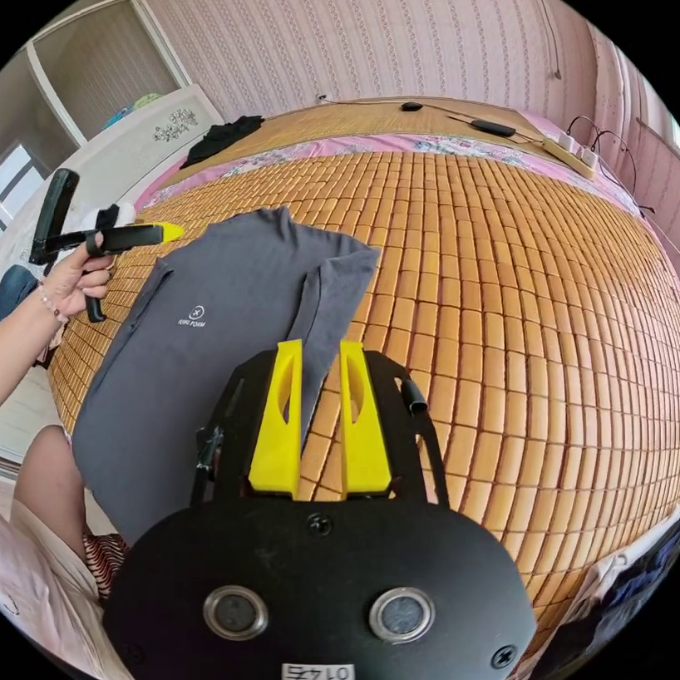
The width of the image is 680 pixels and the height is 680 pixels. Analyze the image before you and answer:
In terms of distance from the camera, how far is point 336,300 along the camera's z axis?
0.255 m

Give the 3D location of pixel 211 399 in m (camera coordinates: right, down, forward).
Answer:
(-0.140, 0.066, 0.226)

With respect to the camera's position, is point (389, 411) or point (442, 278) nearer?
point (389, 411)

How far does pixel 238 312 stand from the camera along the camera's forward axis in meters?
0.281

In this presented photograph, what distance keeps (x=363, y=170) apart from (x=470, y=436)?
49.1 cm

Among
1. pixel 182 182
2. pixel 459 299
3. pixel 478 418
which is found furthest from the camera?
pixel 182 182

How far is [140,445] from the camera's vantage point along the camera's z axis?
0.695 ft

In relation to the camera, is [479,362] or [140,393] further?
[140,393]

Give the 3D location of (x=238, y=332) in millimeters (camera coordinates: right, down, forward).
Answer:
(-122, -10, 264)

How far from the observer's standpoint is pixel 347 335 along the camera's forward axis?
235mm

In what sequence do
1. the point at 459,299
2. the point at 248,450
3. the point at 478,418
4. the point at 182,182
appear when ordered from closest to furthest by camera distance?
the point at 248,450, the point at 478,418, the point at 459,299, the point at 182,182

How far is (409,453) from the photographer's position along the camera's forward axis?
0.066 metres

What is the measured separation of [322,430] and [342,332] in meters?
0.097

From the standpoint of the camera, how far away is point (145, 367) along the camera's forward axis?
0.270 meters

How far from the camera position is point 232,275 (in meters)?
0.321

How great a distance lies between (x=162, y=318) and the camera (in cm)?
31.5

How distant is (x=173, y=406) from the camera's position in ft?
0.758

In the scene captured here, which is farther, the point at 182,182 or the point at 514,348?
the point at 182,182

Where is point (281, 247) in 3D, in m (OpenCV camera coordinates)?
(-0.086, -0.139, 0.325)

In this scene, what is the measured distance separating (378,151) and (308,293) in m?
0.452

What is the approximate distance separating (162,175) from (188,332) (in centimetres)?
140.5

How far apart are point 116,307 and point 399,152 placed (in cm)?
75.2

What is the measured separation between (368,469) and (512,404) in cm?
18.3
